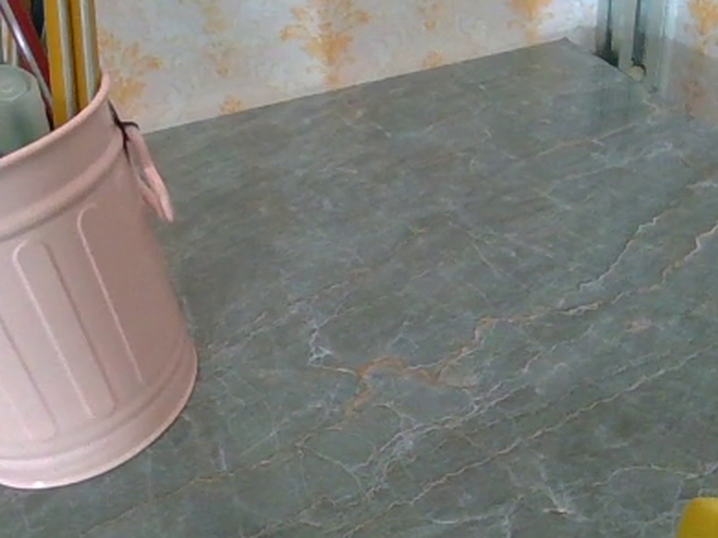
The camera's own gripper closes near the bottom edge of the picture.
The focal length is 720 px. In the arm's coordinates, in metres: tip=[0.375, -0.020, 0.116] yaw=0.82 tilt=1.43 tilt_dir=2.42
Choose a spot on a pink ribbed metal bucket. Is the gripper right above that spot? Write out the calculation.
Pink ribbed metal bucket: pixel (10, 327)
Spot straight below the gripper: below the image
Gap right in the image: about -0.093 m
Gap up in the image: about 0.101 m
Image right, in the arm's axes = (cos(yaw), sin(yaw)) = (cos(0.82), sin(0.82)) = (0.682, 0.731)
Image up, in the arm's axes = (-sin(yaw), cos(yaw)) = (-0.731, 0.682)
Move = gap right * image right + gap up * image up = -0.093 * (0.682, 0.731) + 0.101 * (-0.731, 0.682) = (-0.137, 0.001) m
Target = tip + move = (0.375, -0.020) + (-0.137, 0.001) = (0.238, -0.019) m
Distance to move = sqrt((-0.137)^2 + 0.001^2) = 0.137 m
Lined up (within 0.02 m)? 0.137 >= 0.02, so no
